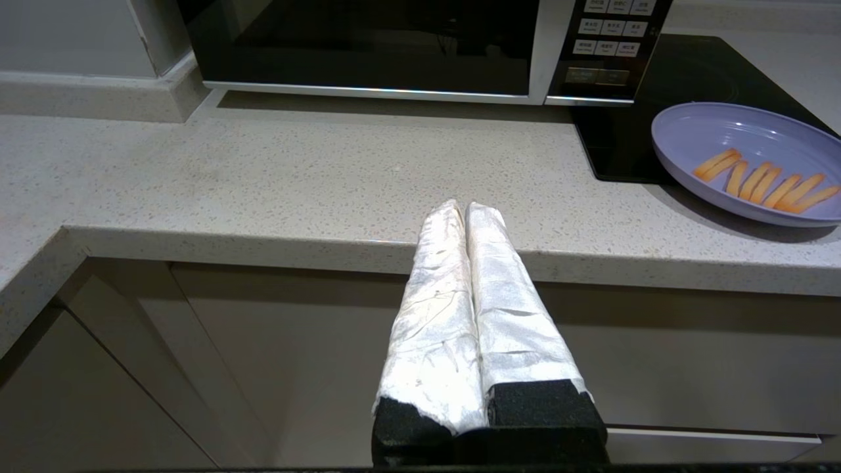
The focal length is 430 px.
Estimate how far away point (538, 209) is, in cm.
39.0
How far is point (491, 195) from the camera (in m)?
0.402
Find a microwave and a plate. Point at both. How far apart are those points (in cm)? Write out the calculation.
Microwave: at (495, 51), depth ≈ 44.9 cm
Plate: at (699, 129), depth ≈ 45.8 cm
Offset in the image plane ≈ 23.5 cm
Depth offset = 45.8 - 44.9 = 0.9 cm
Distance = √(offset in the image plane² + depth offset²) = √(23.5² + 0.9²) = 23.5 cm
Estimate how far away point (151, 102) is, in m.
0.471
